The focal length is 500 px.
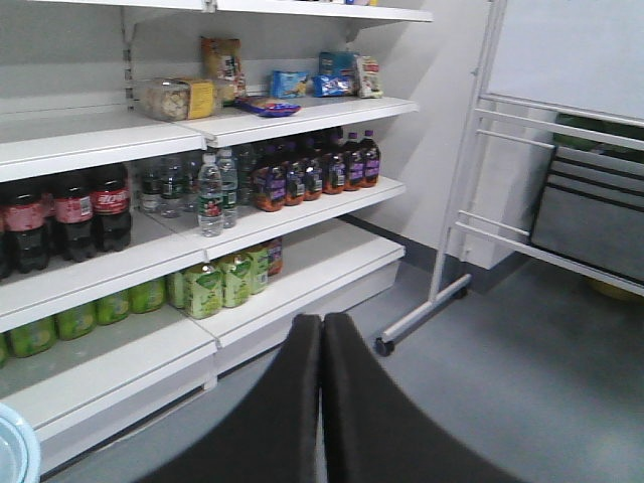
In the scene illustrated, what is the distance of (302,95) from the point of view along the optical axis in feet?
5.574

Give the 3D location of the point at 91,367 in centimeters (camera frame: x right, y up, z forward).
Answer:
(-55.3, -34.1, 121.3)

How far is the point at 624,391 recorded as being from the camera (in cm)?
152.0

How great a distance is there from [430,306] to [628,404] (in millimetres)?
638

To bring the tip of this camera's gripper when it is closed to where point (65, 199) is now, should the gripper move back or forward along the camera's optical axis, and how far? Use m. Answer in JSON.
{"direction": "forward", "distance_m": 0.982}

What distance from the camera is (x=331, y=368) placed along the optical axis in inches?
3.70

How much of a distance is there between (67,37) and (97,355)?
777 mm

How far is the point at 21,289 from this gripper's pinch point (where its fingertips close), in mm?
1128

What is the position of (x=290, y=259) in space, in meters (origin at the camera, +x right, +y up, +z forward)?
(-0.107, -0.117, 1.789)

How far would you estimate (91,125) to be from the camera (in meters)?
1.166

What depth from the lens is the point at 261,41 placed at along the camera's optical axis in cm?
160.5

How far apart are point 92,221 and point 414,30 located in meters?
1.362

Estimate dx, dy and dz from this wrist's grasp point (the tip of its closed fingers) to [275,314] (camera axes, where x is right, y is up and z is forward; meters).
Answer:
(-0.135, -0.234, 1.373)

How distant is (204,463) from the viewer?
0.200ft

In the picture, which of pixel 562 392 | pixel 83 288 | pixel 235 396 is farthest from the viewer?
pixel 562 392

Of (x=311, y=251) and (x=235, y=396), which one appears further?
(x=311, y=251)

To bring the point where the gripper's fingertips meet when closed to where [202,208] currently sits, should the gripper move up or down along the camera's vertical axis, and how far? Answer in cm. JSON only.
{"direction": "up", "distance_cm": 7.7}

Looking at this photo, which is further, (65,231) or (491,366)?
(491,366)

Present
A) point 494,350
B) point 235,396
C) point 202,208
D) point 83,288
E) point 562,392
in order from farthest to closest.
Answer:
point 494,350
point 562,392
point 235,396
point 202,208
point 83,288

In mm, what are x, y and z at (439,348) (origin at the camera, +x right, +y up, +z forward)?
(393, -403, 1649)

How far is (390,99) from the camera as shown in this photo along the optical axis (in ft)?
5.943

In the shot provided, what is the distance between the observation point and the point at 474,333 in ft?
5.711

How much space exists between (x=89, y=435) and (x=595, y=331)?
5.459 ft

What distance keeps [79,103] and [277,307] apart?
2.531 feet

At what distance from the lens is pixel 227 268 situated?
1420 millimetres

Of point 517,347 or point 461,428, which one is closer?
point 461,428

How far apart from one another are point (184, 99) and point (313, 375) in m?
1.248
